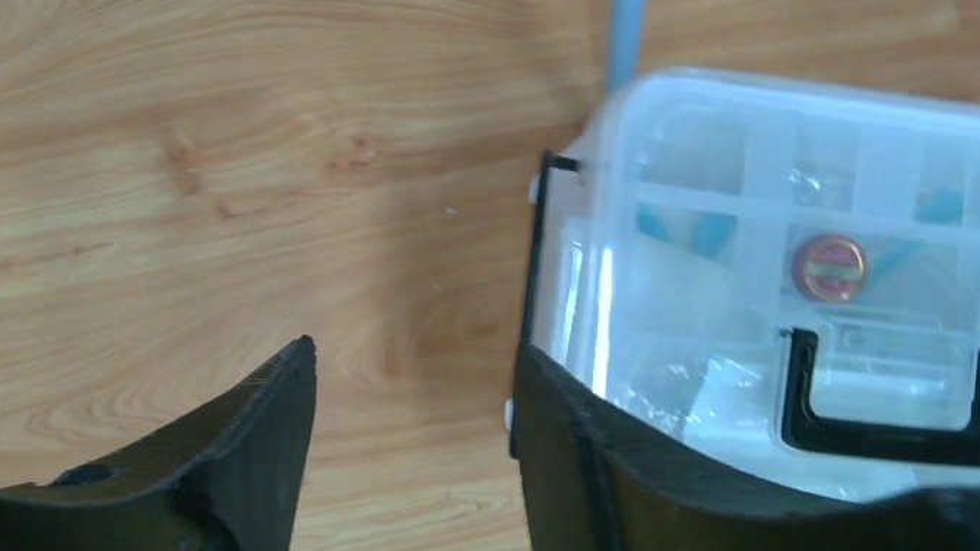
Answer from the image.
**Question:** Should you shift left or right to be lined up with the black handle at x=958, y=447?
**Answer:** Right.

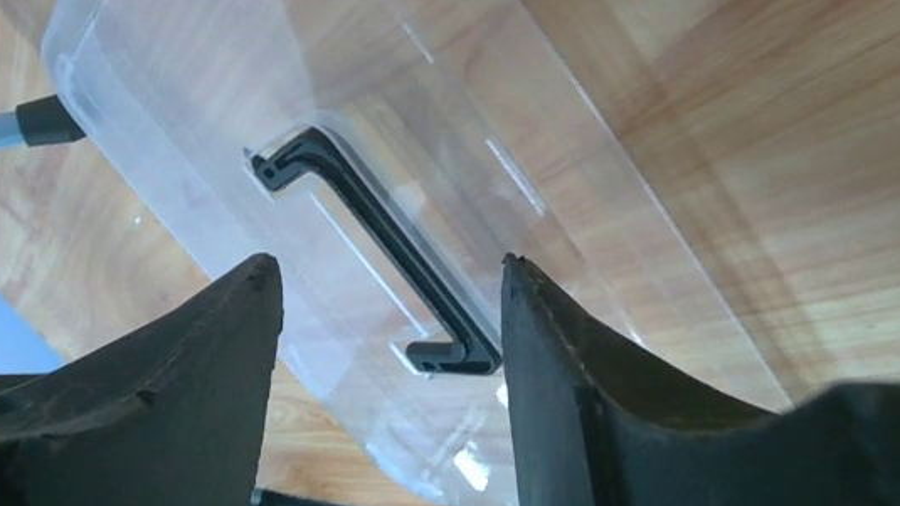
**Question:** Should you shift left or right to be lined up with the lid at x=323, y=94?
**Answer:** Left.

